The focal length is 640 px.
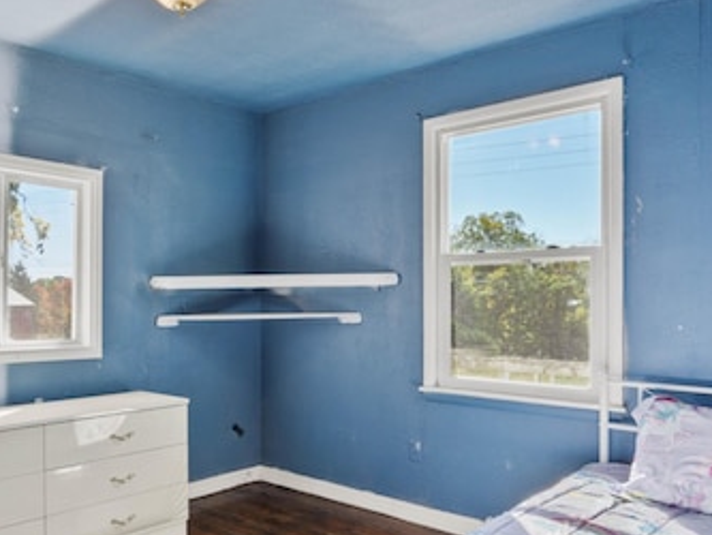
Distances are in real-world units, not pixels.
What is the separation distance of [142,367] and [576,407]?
232 centimetres

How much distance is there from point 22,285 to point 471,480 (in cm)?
259

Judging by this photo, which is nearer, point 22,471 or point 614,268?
point 22,471

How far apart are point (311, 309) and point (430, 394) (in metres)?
0.98

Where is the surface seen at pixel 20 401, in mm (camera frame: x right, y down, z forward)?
(-1715, 682, 2972)

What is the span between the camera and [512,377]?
3.50 m

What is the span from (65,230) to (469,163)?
226 centimetres

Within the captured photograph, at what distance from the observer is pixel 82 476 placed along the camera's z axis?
2736 millimetres

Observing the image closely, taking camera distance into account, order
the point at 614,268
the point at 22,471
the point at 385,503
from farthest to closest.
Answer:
the point at 385,503 → the point at 614,268 → the point at 22,471

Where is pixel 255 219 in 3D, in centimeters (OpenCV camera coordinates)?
(-73, -34, 445)

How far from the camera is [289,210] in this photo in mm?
4319

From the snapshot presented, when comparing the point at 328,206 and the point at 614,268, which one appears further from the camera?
the point at 328,206

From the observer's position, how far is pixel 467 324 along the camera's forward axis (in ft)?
12.0

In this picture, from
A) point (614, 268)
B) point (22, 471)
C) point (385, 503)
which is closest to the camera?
point (22, 471)

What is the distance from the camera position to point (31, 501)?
2.52 m

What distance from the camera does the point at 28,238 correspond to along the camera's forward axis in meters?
3.15

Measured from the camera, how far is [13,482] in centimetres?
246

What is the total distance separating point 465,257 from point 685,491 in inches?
60.7

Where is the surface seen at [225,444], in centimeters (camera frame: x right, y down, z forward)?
(-88, 118, 410)

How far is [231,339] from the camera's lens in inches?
166

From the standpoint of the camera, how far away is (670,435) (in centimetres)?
266

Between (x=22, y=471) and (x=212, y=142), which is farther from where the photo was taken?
(x=212, y=142)

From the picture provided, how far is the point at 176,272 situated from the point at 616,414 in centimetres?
248
